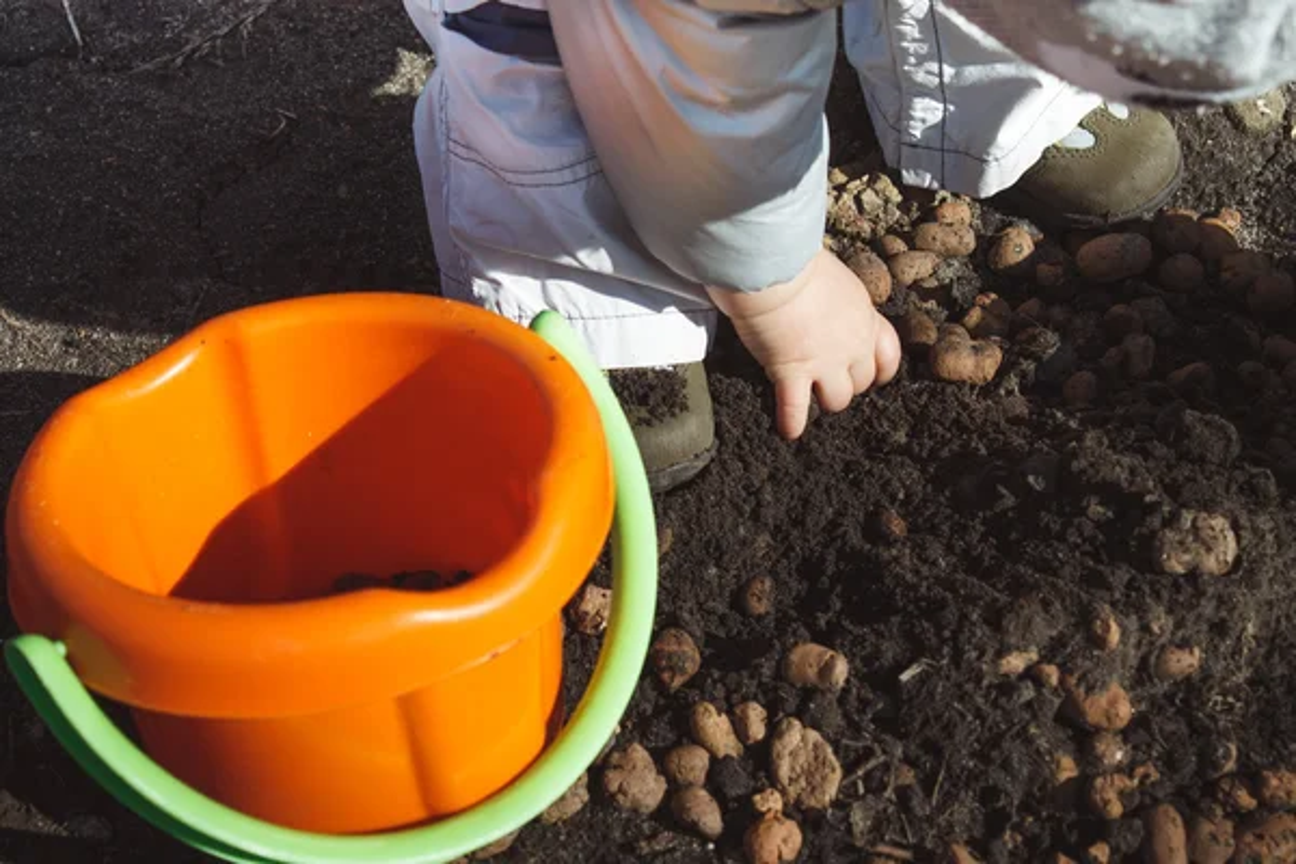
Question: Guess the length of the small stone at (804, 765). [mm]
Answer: 45 mm

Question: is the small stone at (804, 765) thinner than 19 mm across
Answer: No

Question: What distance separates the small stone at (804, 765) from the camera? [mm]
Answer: 1072 mm

